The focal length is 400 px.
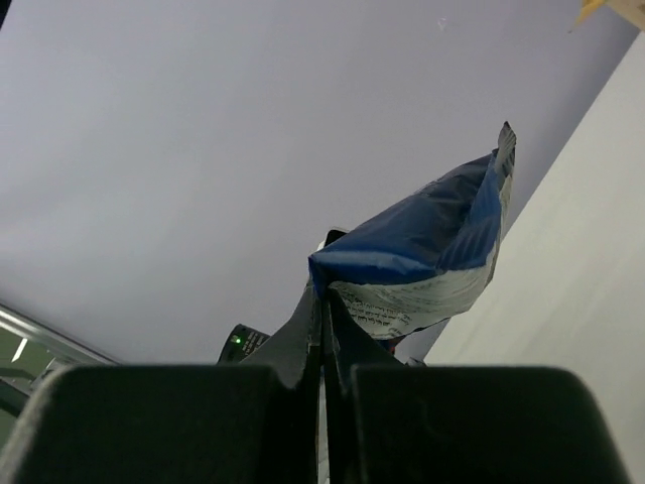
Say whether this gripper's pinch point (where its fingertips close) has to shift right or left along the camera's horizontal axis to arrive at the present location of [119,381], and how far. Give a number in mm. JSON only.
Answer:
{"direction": "left", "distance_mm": 16}

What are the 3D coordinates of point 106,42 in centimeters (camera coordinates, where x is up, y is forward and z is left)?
(34.8, 66.7, 37.7)

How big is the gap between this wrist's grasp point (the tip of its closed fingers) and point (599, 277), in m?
0.424

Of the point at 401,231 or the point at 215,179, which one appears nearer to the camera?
the point at 401,231

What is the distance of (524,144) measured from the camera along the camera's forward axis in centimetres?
69.2

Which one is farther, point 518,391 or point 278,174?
point 278,174

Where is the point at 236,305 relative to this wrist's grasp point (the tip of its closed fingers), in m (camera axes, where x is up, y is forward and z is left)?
(-0.091, 0.592, 0.167)

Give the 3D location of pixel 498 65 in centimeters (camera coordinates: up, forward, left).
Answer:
(31.0, 66.9, -29.4)

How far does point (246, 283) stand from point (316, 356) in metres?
0.664

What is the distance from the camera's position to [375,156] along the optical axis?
2.277 feet

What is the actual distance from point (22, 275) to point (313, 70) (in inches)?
25.84

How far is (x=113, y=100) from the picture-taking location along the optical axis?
68.2cm

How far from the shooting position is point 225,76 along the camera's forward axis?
2.212ft

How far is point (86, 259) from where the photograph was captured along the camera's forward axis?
2.384 feet

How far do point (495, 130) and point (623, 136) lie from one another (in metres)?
0.199

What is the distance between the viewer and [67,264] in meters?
0.728

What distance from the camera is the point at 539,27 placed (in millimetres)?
659

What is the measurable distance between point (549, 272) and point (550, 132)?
304 millimetres

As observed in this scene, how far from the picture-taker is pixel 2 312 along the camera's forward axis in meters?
0.722

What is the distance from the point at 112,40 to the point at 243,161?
0.982 feet

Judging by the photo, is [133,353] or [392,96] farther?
[133,353]

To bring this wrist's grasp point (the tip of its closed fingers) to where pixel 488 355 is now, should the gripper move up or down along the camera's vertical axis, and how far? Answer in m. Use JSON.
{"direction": "down", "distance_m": 0.133}

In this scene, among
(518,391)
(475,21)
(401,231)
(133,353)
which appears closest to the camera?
(518,391)

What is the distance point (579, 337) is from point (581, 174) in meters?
0.271

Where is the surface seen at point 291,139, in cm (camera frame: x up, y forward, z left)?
(18.7, 69.0, 6.1)

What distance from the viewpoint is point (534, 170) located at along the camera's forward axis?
698mm

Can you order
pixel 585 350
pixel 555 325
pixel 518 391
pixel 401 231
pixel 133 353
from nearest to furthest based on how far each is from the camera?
pixel 518 391, pixel 401 231, pixel 585 350, pixel 555 325, pixel 133 353
